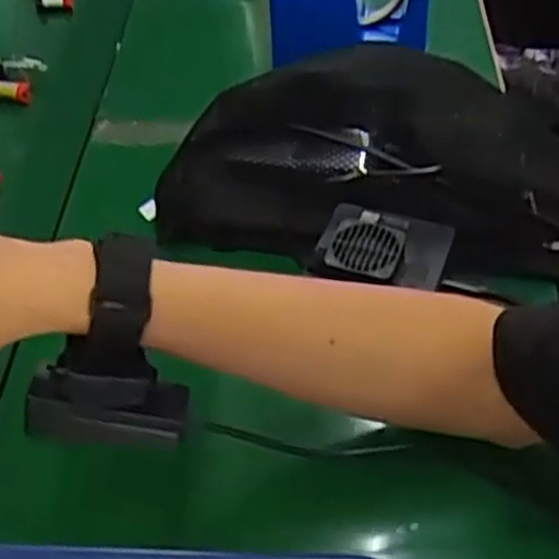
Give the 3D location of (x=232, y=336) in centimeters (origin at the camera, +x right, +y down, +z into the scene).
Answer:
(-2.2, 2.6, 36.9)

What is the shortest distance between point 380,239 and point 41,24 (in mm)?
508

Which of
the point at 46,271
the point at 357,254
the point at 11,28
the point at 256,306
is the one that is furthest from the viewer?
the point at 11,28

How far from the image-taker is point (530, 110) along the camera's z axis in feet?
3.524

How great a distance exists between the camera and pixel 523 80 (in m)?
1.066

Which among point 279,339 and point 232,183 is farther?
point 232,183

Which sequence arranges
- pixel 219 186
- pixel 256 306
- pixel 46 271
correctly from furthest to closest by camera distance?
pixel 219 186, pixel 256 306, pixel 46 271

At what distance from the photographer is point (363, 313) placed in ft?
1.253

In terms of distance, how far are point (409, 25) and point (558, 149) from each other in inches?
21.47

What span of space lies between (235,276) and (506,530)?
0.623 feet

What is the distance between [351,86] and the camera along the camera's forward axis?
568 mm

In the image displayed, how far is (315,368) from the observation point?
377mm

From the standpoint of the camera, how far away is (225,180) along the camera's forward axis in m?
0.550

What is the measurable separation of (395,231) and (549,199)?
0.408ft

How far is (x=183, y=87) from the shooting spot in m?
1.000

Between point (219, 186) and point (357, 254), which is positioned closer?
point (357, 254)

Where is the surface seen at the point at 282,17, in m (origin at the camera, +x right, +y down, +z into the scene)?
(0.002, -0.219, 0.686)

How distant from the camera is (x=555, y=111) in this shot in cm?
108.8

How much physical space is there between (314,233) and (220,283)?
0.190 meters

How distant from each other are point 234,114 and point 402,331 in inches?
9.67

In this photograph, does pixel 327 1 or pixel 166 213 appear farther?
pixel 327 1

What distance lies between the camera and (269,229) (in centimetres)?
55.2

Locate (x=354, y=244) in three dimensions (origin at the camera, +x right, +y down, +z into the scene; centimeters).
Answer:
(4.4, -2.0, 47.7)
